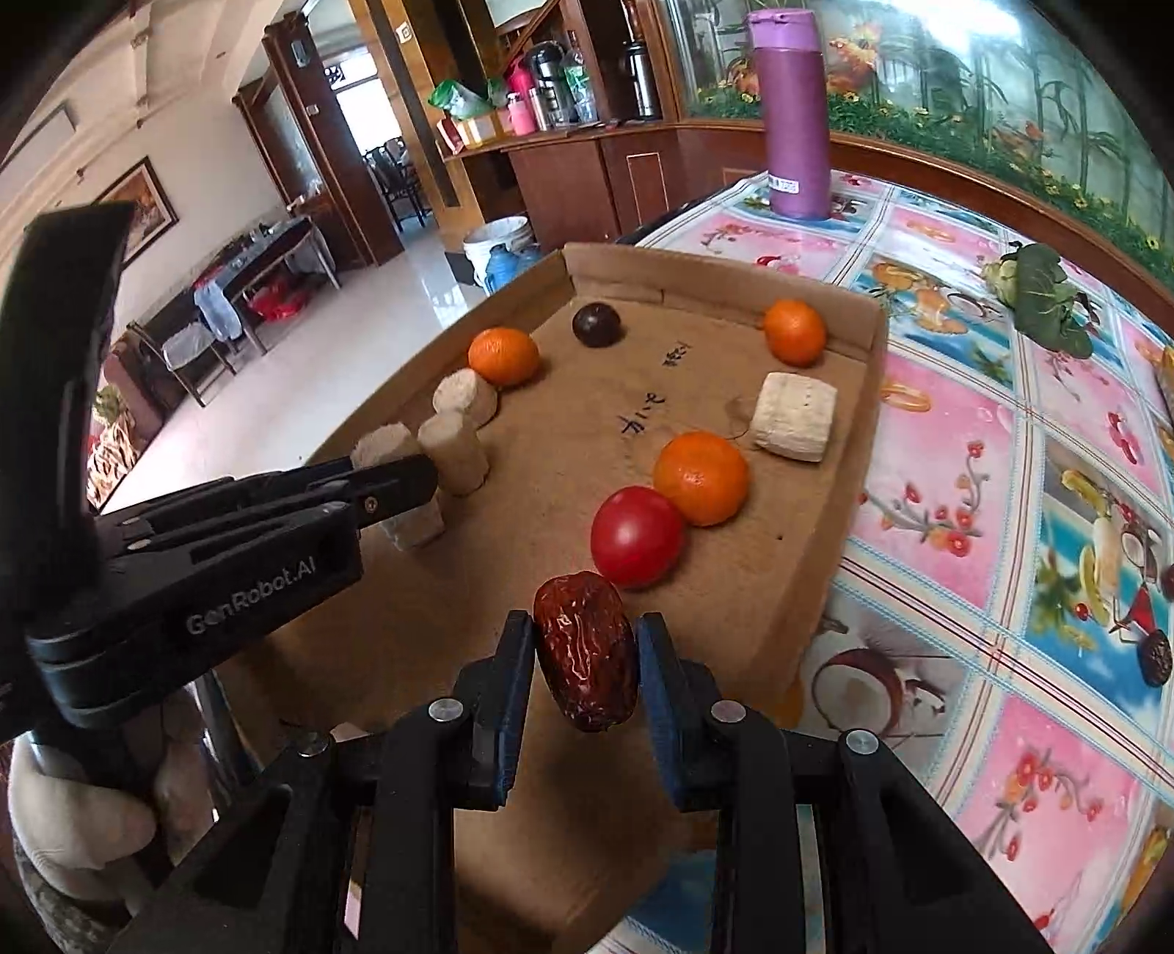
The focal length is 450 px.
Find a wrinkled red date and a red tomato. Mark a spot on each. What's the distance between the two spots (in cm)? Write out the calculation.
Wrinkled red date: at (588, 660), depth ≈ 10.7 cm
Red tomato: at (637, 531), depth ≈ 13.4 cm
Difference across the image ≈ 3.4 cm
Depth difference = 13.4 - 10.7 = 2.7 cm
Distance = √(difference across the image² + depth difference²) = √(3.4² + 2.7²) = 4.3 cm
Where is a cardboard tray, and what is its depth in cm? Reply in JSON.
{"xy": [588, 829], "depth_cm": 10.8}
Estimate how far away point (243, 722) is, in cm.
11.3
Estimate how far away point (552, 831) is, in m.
0.109
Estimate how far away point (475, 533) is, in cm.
17.8
